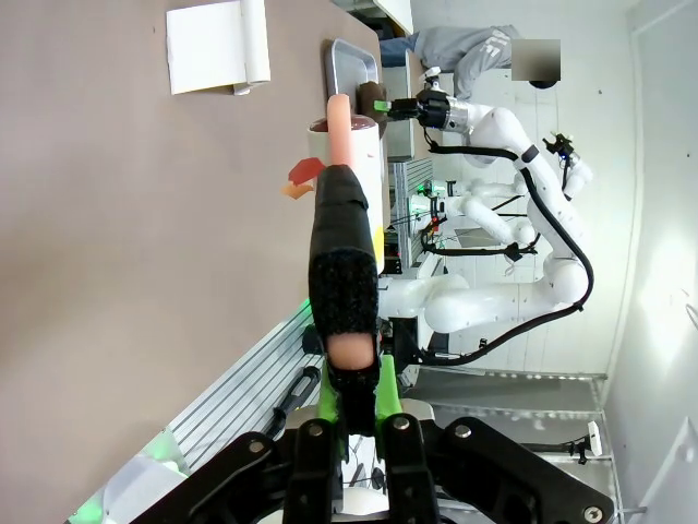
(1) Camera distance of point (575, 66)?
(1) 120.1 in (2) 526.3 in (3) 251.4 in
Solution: 1
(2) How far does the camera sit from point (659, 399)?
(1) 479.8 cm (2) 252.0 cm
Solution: 2
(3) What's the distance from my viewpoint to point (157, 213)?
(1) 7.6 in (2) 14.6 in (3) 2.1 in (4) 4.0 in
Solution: 2
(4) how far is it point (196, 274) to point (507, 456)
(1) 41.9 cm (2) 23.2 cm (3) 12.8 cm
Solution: 1
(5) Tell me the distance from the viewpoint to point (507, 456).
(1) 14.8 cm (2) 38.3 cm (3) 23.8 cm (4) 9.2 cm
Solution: 4
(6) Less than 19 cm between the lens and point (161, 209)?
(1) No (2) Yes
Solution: 1
